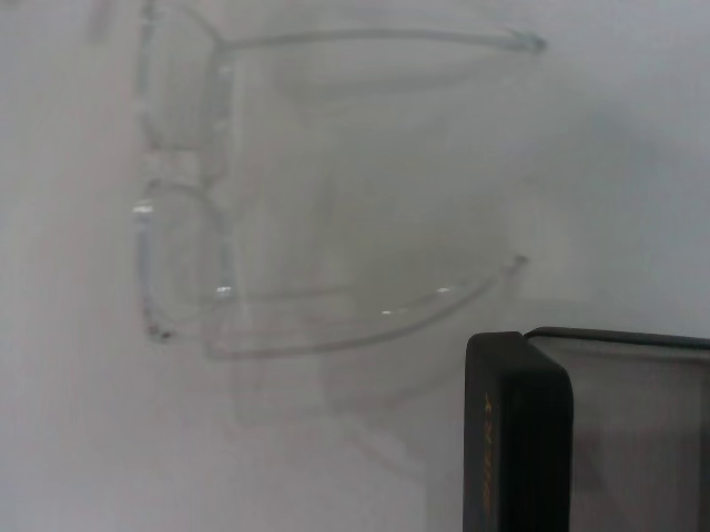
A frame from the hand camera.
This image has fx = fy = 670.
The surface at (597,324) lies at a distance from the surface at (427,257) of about 7 cm.
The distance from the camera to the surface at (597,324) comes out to 24 cm.
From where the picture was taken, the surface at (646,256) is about 23 cm away.
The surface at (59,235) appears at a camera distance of 36 cm.
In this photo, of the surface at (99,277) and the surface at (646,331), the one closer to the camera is the surface at (646,331).
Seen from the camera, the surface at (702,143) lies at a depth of 23 cm.
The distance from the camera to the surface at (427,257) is 27 cm.
